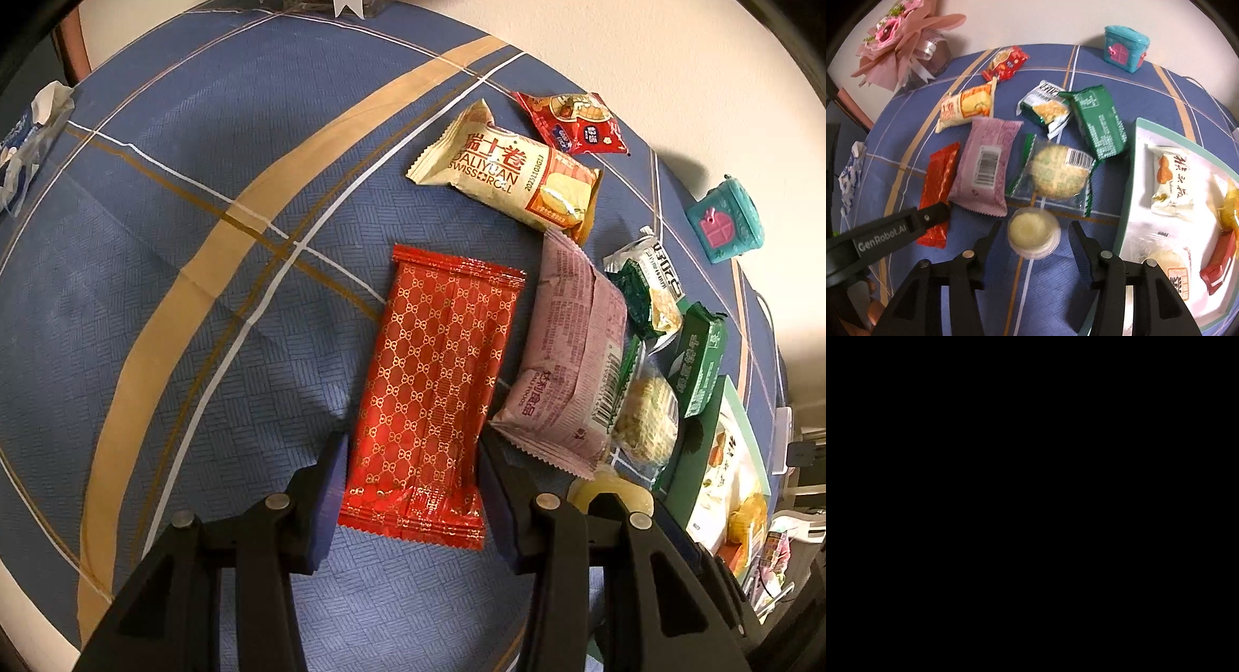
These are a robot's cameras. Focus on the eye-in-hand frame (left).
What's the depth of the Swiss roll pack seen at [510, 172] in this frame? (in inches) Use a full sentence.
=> The Swiss roll pack seen at [510, 172] is at a depth of 5.6 inches.
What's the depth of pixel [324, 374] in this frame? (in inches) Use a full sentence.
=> Pixel [324, 374] is at a depth of 5.0 inches.
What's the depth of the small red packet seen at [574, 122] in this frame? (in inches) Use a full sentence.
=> The small red packet seen at [574, 122] is at a depth of 7.1 inches.
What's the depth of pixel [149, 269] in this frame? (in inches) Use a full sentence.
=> Pixel [149, 269] is at a depth of 4.5 inches.
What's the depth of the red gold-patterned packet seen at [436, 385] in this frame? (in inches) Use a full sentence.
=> The red gold-patterned packet seen at [436, 385] is at a depth of 4.7 inches.
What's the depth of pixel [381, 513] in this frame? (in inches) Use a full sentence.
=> Pixel [381, 513] is at a depth of 4.1 inches.
